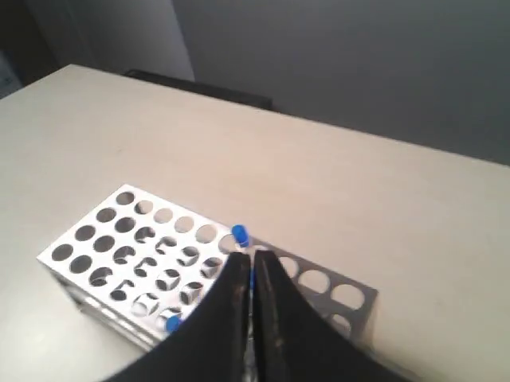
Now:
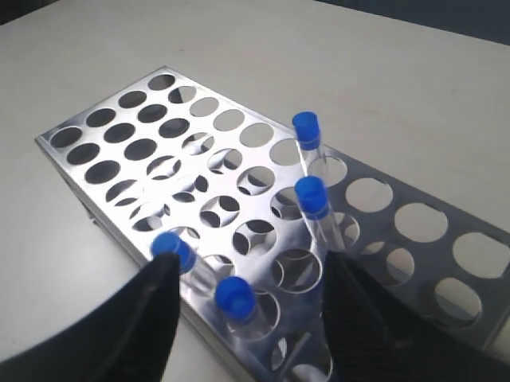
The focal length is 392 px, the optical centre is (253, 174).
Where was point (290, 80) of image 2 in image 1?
[220, 171]
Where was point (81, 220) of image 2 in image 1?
[68, 311]
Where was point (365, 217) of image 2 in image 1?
hidden
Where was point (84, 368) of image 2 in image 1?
on the gripper
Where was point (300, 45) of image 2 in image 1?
[224, 140]
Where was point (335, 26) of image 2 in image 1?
[248, 122]
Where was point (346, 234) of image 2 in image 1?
hidden
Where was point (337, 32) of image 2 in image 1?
[250, 127]
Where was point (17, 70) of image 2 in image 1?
out of view
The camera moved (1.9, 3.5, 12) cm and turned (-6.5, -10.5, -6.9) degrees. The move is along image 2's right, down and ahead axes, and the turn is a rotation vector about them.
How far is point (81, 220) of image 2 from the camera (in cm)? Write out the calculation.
Match in image 1: (68, 311)
Lens distortion: small
With the camera's turn undone = (68, 311) rotated by (6.5, 10.5, 6.9) degrees = (143, 239)
Disparity in x = 143 - 81 = 62 px
Pixels from centre = 143 - 253 = -110 px
Depth = (focal length · move right - pixels from centre · move ahead) / disparity = (392 · 1.9 - (-110) · 12) / 62 = (744.8 - (-1320)) / 62 = 2064.8 / 62 = 33.3 cm
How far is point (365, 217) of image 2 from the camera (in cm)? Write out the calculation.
Match in image 1: hidden, so can't triangulate
Depth ≈ 17.8 cm
